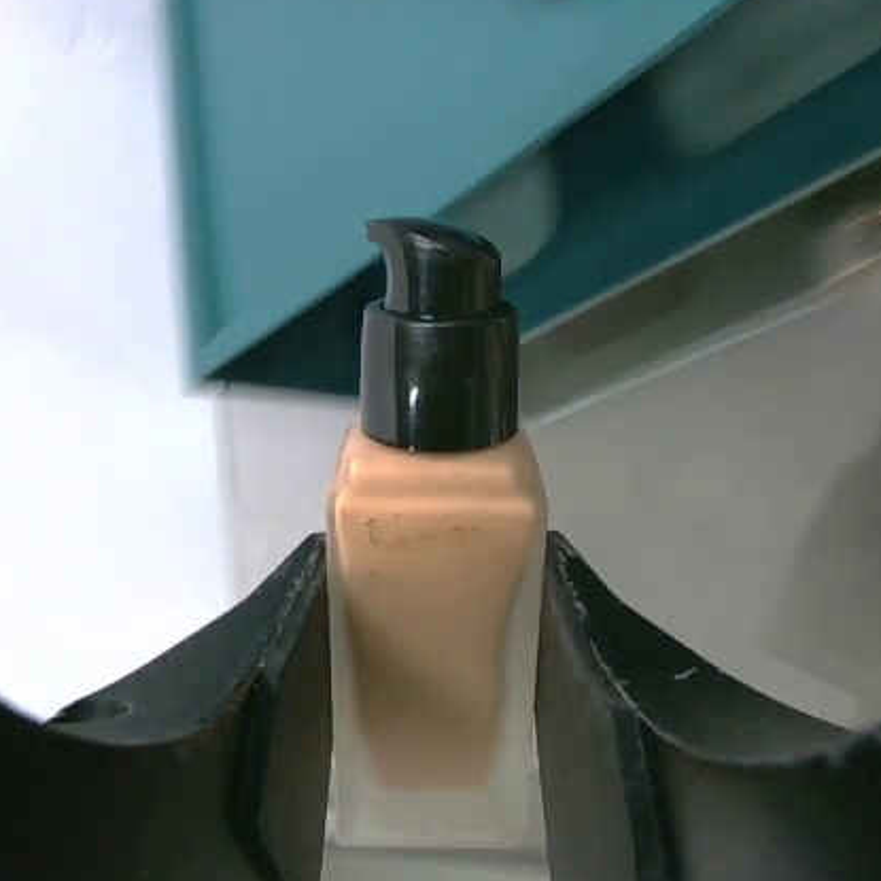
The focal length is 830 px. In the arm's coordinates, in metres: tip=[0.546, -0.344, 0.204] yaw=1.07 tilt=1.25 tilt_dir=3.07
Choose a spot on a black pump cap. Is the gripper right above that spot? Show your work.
Black pump cap: pixel (436, 342)
Spot straight below the gripper: (873, 569)
Error right in the image ≈ 0.031 m, ignoring height (the point only appears left of the landing spot because of the viewpoint)
Error up in the image ≈ 0.026 m
Image right, in the arm's axes = (cos(yaw), sin(yaw)) = (cos(1.07), sin(1.07)) = (0.480, 0.877)
Image up, in the arm's axes = (-sin(yaw), cos(yaw)) = (-0.877, 0.480)
Move = error right * image right + error up * image up = 0.031 * (0.480, 0.877) + 0.026 * (-0.877, 0.480) = (-0.008, 0.040) m
New position = tip + move = (0.546, -0.344) + (-0.008, 0.040) = (0.538, -0.304) m
Length of the move = sqrt((-0.008)^2 + 0.040^2) = 0.041 m
Lined up (within 0.02 m)? 0.041 >= 0.02, so no
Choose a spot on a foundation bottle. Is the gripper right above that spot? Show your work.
Foundation bottle: pixel (440, 640)
Spot straight below the gripper: (873, 569)
Error right in the image ≈ 0.017 m, ignoring height (the point only appears left of the landing spot because of the viewpoint)
Error up in the image ≈ -0.015 m
Image right, in the arm's axes = (cos(yaw), sin(yaw)) = (cos(1.07), sin(1.07)) = (0.480, 0.877)
Image up, in the arm's axes = (-sin(yaw), cos(yaw)) = (-0.877, 0.480)
Move = error right * image right + error up * image up = 0.017 * (0.480, 0.877) + (-0.015) * (-0.877, 0.480) = (0.021, 0.008) m
New position = tip + move = (0.546, -0.344) + (0.021, 0.008) = (0.567, -0.336) m
Length of the move = sqrt(0.021^2 + 0.008^2) = 0.022 m
Lined up (within 0.02 m)? 0.022 >= 0.02, so no
